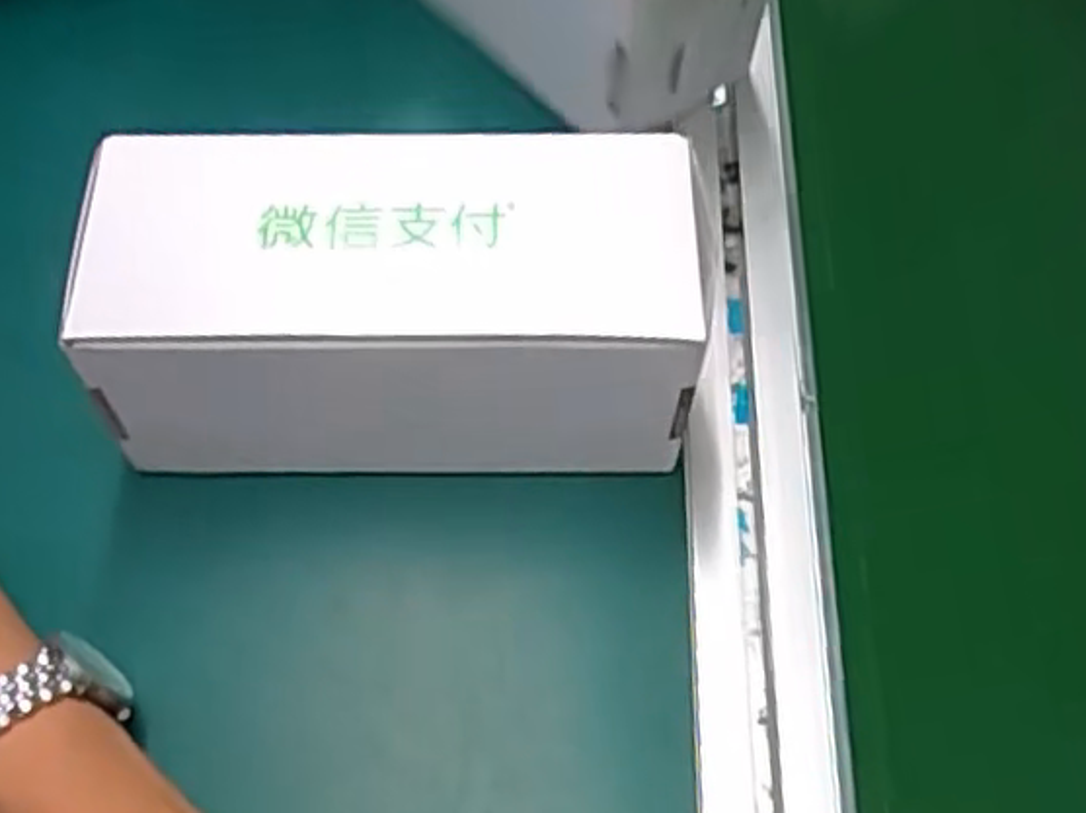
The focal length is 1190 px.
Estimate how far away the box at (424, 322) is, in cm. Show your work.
Edge pixels: (63, 310), (708, 310)
Physical size ~ 20.6 cm
Size in pixels = 708 - 63 = 645 px
Depth = focal length * physical size / size in pixels = 1190 * 20.6 / 645 = 38.0 cm
